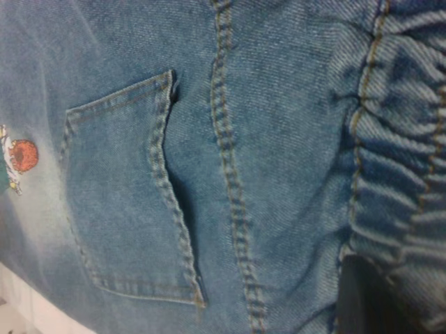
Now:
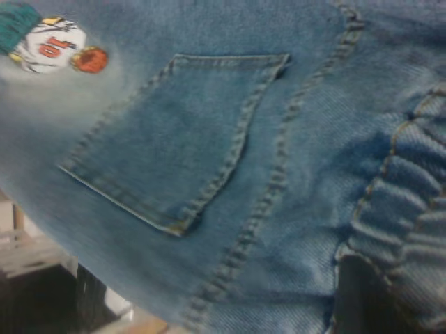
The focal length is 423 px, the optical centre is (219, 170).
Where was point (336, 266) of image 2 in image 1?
moved
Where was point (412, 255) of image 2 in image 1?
moved
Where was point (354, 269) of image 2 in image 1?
on the gripper
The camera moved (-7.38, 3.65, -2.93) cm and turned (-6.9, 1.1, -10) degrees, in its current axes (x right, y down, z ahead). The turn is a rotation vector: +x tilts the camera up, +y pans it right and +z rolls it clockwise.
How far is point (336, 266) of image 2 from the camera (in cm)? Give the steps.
Match in image 1: it moved, so can't triangulate
Depth ≈ 12.7 cm
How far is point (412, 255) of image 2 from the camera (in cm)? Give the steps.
Match in image 1: it moved, so can't triangulate
Depth ≈ 11.0 cm
